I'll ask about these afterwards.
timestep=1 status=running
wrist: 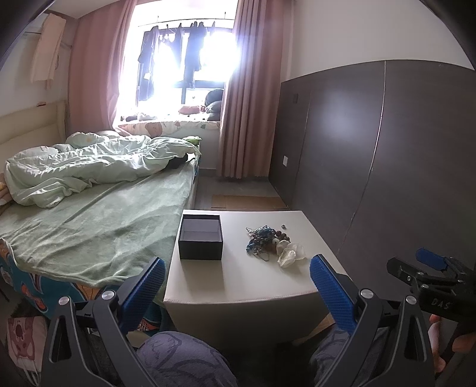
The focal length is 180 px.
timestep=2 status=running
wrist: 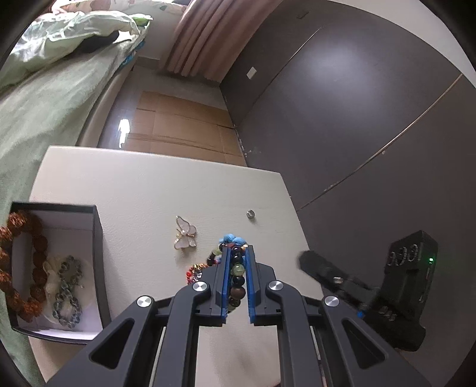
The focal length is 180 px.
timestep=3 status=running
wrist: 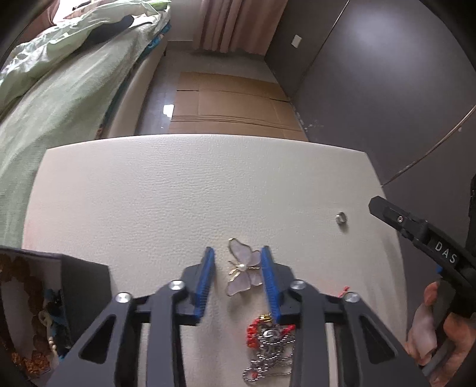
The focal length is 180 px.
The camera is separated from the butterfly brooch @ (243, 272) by 0.127 m.
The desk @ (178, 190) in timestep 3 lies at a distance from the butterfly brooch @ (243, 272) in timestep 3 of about 0.081 m.
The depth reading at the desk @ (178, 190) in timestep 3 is 0.141 m.
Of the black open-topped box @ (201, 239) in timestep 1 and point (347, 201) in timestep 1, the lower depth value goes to the black open-topped box @ (201, 239) in timestep 1.
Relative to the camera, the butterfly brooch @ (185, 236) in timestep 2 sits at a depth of 0.216 m.
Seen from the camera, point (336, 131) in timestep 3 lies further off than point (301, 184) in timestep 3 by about 0.508 m.
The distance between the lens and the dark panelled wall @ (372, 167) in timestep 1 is 0.667 m.
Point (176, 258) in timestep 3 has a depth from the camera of 0.121 m.
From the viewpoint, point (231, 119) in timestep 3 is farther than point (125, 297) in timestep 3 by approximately 0.759 m.
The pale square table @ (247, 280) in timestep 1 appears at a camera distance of 0.385 m.
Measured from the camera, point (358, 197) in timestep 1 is 0.768 m away.
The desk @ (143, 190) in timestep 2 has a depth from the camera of 0.215 m.
